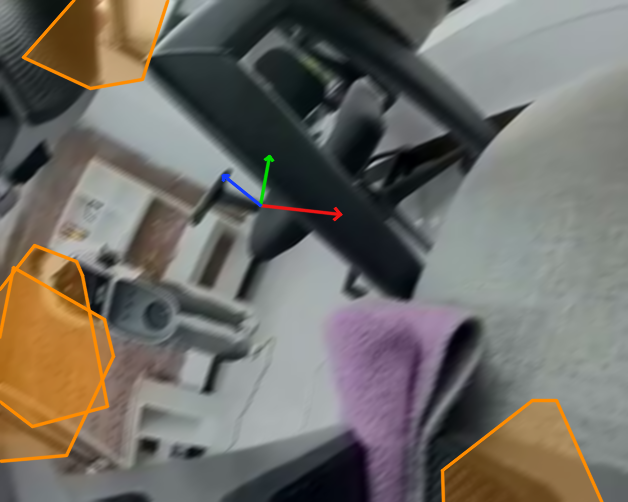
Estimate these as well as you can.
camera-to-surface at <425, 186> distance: 99.1 cm.
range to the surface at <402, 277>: 16.1 cm.
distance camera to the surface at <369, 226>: 15.4 cm.
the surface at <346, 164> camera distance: 56.3 cm.
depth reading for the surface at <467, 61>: 62.5 cm.
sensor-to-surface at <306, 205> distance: 14.7 cm.
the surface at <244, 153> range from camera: 13.7 cm.
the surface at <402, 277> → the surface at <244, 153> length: 11.5 cm.
